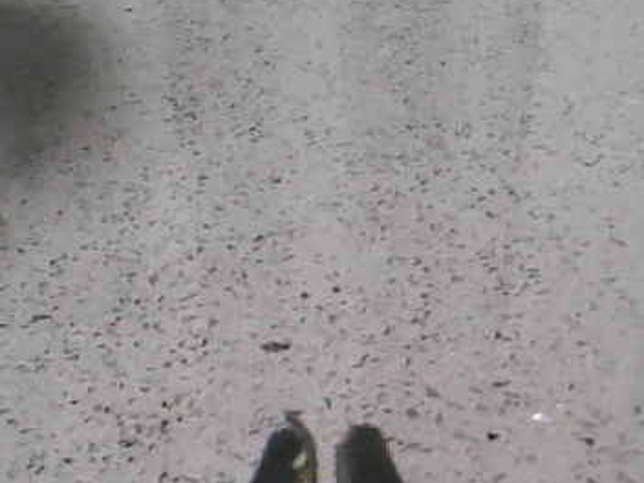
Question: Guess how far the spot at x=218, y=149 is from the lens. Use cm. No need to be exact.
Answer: 26 centimetres

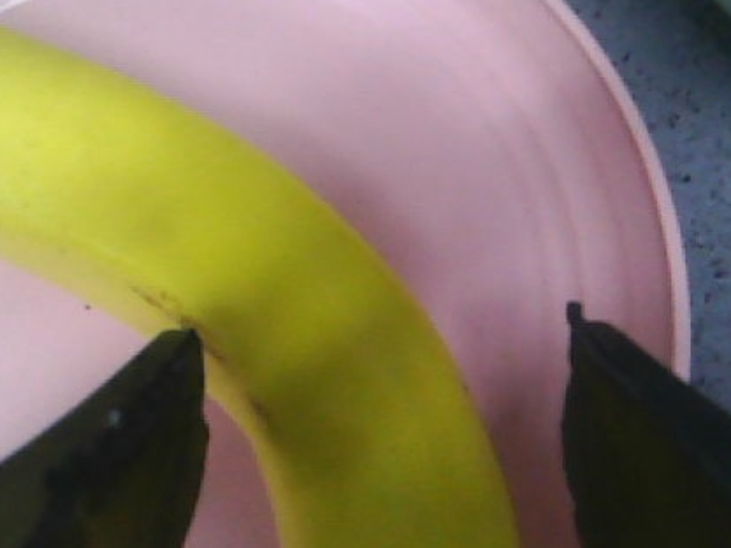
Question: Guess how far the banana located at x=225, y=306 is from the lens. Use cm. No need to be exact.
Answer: 14 centimetres

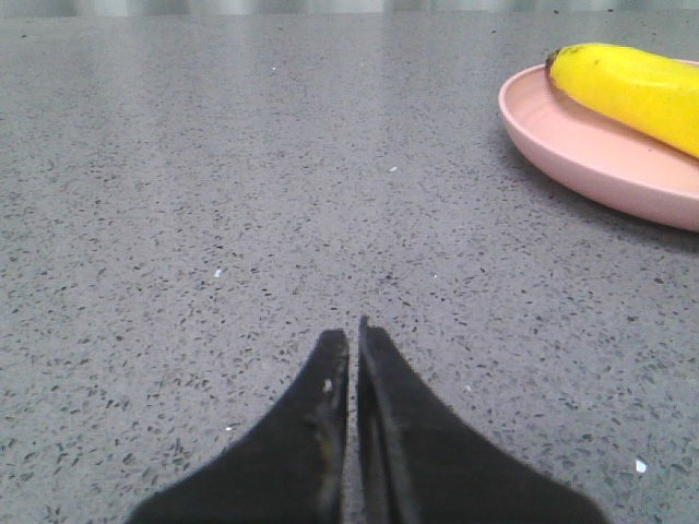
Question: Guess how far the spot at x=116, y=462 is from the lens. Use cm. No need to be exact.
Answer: 15 centimetres

